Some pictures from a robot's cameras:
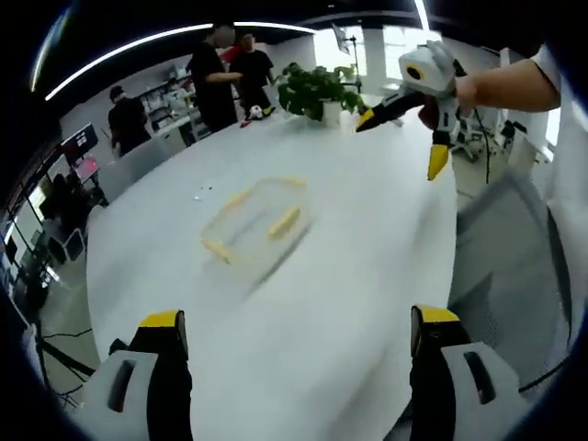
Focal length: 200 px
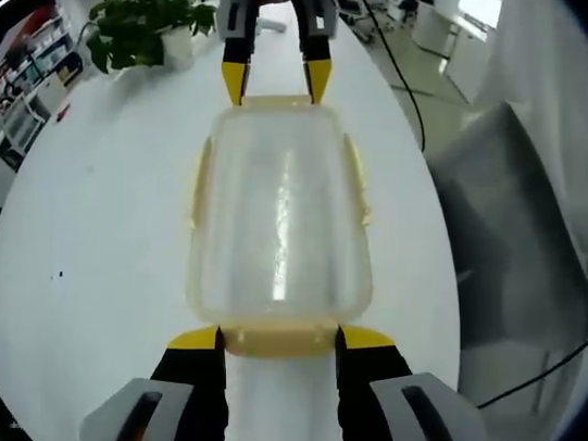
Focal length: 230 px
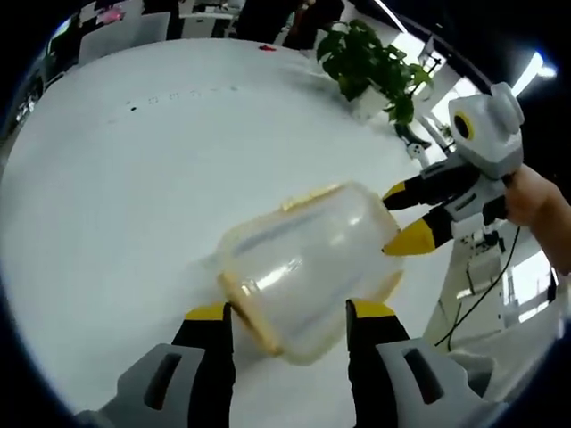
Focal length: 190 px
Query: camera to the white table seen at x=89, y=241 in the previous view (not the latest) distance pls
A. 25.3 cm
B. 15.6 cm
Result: A. 25.3 cm
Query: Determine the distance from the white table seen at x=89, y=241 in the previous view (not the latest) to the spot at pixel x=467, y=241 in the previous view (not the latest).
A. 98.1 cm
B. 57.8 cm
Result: B. 57.8 cm
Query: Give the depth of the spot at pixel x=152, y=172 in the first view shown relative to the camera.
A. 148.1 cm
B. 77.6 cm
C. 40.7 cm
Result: B. 77.6 cm
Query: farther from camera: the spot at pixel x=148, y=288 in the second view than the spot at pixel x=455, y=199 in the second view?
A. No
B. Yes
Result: A. No
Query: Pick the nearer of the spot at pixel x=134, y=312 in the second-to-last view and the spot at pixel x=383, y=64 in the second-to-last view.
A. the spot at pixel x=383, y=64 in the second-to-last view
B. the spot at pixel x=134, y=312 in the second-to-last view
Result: B. the spot at pixel x=134, y=312 in the second-to-last view
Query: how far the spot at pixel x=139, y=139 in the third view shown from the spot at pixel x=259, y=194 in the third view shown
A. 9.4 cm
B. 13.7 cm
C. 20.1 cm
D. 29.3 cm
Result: C. 20.1 cm
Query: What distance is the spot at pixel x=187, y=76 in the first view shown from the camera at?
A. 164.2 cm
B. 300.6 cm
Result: B. 300.6 cm
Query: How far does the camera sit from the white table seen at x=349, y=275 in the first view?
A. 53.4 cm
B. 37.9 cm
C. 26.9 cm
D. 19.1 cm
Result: C. 26.9 cm
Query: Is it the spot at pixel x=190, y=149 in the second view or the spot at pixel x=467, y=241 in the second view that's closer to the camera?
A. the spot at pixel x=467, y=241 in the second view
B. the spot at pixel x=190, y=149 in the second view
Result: A. the spot at pixel x=467, y=241 in the second view
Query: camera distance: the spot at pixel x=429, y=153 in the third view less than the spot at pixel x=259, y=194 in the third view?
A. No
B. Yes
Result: A. No
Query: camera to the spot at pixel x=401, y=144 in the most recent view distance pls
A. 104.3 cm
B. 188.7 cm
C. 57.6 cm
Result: C. 57.6 cm
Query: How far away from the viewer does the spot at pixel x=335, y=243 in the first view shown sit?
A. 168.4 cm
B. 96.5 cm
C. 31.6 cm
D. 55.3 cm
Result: C. 31.6 cm
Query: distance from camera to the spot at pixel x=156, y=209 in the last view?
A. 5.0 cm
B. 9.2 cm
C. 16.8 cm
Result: C. 16.8 cm
